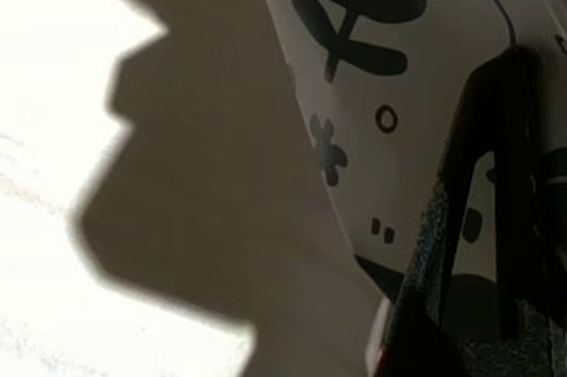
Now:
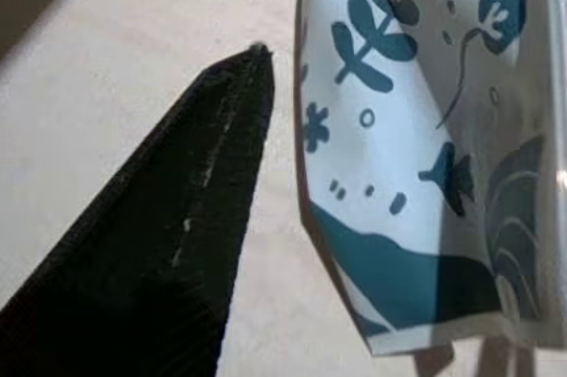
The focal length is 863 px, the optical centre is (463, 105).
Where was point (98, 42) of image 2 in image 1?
out of view
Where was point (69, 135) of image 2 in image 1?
out of view
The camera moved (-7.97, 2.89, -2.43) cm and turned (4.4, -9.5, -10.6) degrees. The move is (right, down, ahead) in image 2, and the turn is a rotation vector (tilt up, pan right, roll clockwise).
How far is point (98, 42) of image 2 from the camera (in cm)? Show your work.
In image 1: out of view, so can't triangulate
Depth by eye ≈ 21.5 cm
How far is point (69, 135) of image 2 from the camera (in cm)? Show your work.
In image 1: out of view, so can't triangulate
Depth by eye ≈ 20.5 cm
